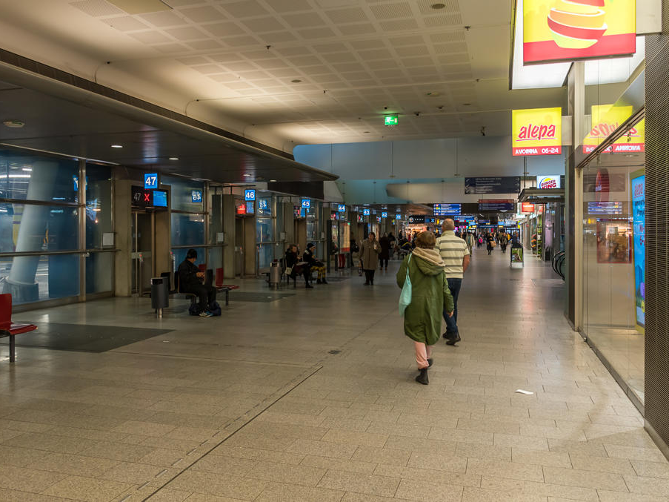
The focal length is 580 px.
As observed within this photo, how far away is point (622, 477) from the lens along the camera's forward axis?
3.81m

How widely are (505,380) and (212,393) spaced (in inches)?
124

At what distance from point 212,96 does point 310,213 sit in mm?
16414

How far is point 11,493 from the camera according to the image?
3515 millimetres

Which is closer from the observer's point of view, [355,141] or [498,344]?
[498,344]

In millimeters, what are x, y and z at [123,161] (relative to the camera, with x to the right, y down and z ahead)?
(-4985, -2116, 13565)

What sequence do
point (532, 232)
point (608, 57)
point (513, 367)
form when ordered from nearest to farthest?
point (608, 57), point (513, 367), point (532, 232)

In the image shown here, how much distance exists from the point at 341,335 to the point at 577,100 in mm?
5332

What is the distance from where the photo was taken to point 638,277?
5.50 metres

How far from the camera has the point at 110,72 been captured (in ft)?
32.2

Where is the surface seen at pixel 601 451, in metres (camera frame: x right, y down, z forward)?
(1.96, 1.47, 4.26)

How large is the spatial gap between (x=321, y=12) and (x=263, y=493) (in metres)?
6.13

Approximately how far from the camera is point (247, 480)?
12.2ft

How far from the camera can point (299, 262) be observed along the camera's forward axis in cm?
1848

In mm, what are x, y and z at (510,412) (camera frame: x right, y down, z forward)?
(1571, 1446, 5197)

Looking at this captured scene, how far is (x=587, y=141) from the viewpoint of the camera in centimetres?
800

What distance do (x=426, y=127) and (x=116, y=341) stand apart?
9.90m

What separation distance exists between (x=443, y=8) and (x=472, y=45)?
156 cm

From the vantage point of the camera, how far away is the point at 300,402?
18.0 ft

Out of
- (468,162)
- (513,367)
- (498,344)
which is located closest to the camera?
(513,367)

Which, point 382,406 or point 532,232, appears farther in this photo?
point 532,232

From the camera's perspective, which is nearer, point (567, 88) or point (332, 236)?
point (567, 88)

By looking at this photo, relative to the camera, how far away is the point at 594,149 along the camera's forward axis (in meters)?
7.54
